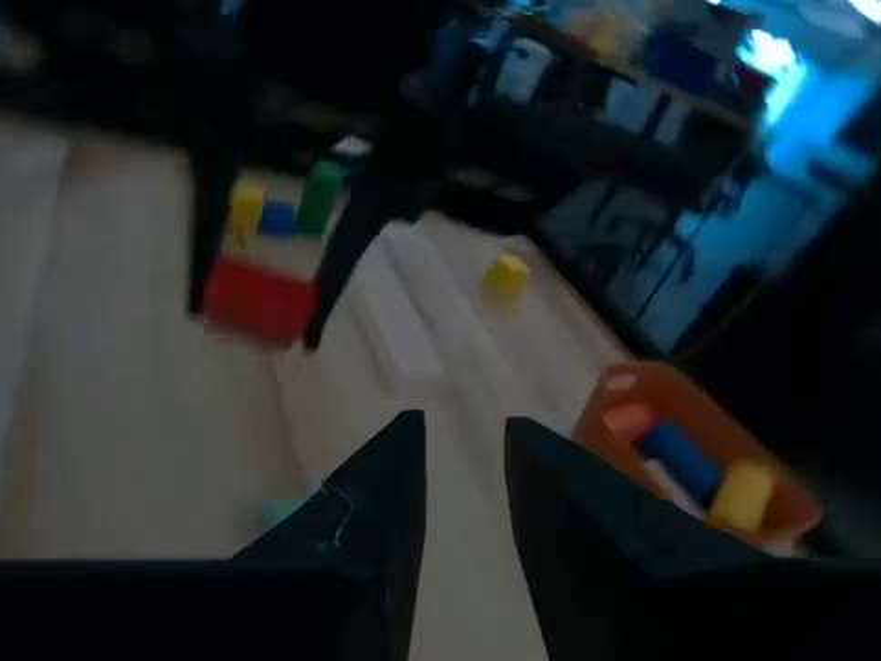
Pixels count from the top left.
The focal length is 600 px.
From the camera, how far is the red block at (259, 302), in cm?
17.3
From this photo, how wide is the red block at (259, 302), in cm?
1.9
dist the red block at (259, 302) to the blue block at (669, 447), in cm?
37.2
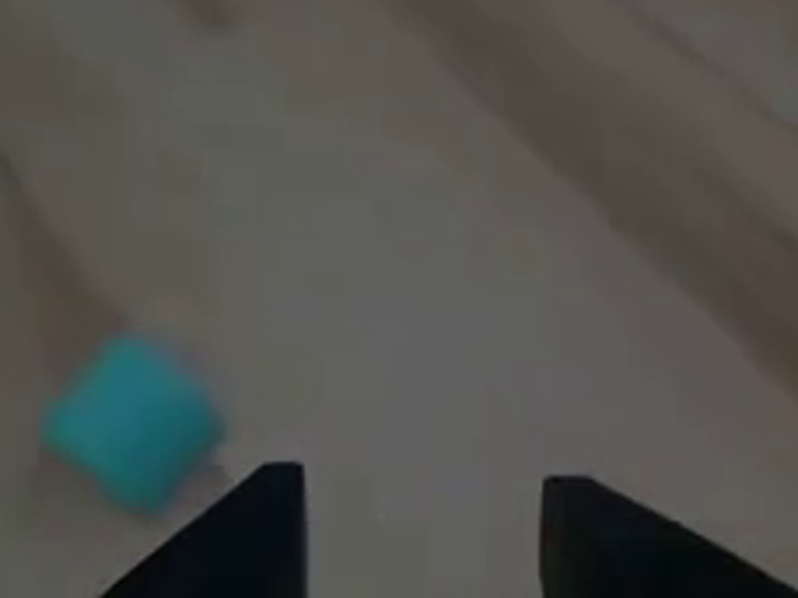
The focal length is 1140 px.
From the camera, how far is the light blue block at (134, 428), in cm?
25.7
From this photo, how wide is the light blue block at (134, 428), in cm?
3.4
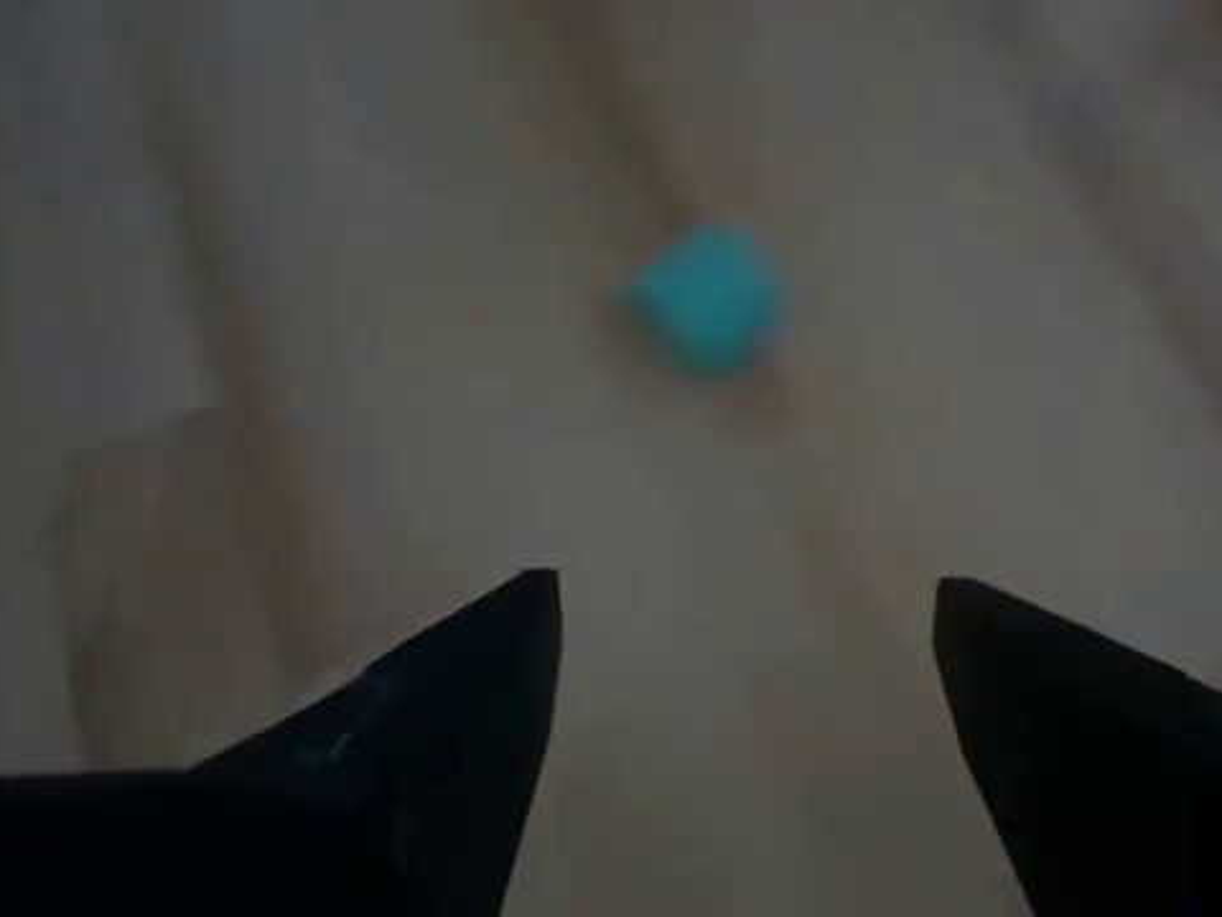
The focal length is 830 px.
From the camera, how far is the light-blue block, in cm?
21.8
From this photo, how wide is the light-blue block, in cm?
3.6
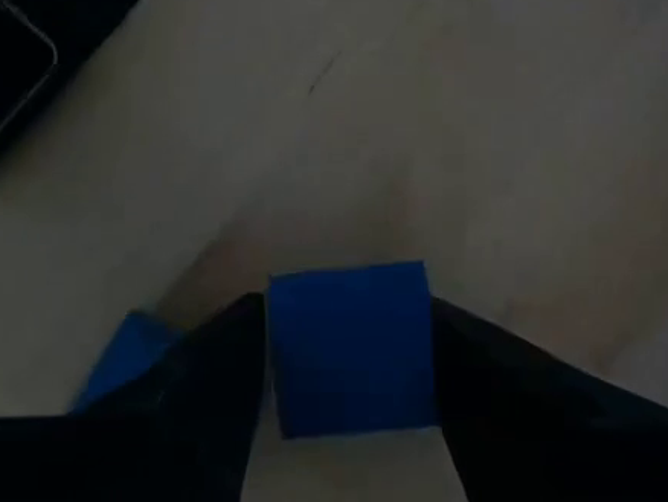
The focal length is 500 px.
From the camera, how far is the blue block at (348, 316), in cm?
9.6
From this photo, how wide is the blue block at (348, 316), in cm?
3.1
